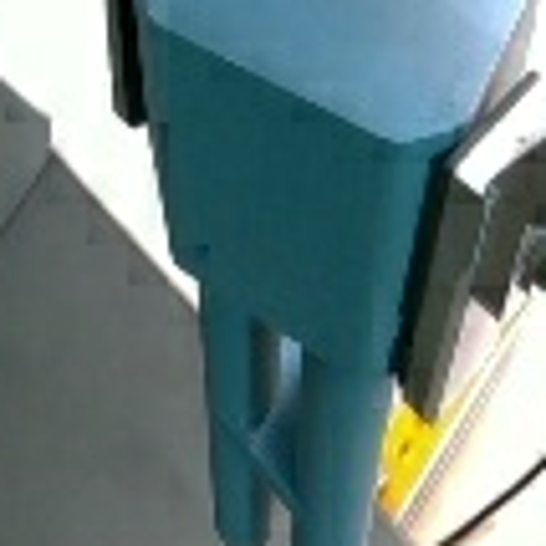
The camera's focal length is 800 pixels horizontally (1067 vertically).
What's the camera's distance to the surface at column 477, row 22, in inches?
6.9 inches

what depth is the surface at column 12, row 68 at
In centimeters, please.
78.9 centimeters

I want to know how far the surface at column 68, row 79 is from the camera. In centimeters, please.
76.5 centimeters

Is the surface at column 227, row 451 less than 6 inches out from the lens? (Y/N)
N

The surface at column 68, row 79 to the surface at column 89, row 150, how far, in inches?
2.6 inches

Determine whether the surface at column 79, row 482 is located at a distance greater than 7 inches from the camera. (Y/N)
Y

